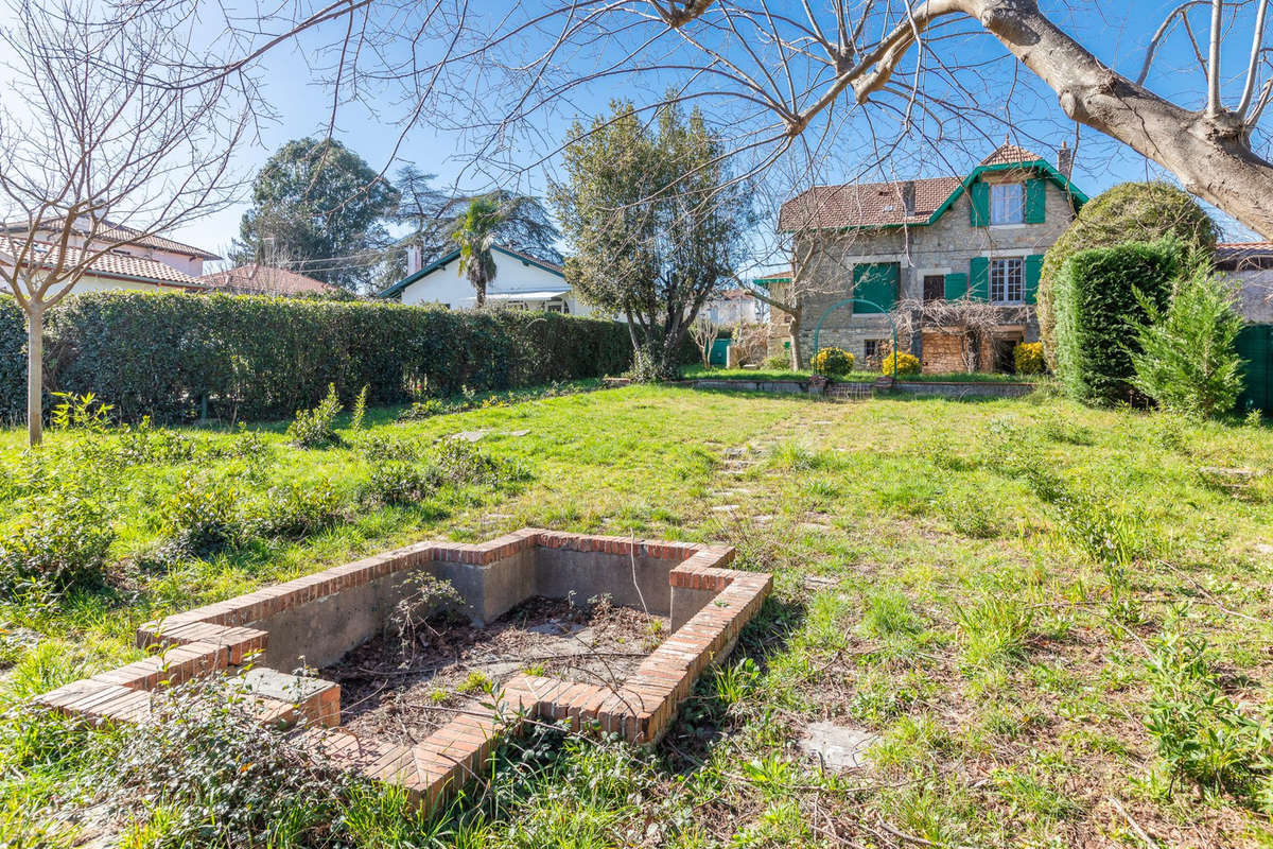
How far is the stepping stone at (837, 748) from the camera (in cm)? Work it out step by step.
Opposite edges: (798, 743), (865, 761)
Physical size ≈ 22.2 cm
Size in the image = √((865 - 798)² + (761 - 743)²) = 69 px
Focal length ≈ 680 px
Depth = focal length · physical size / size in the image = 680 · 22.2 / 69 = 218.8 cm
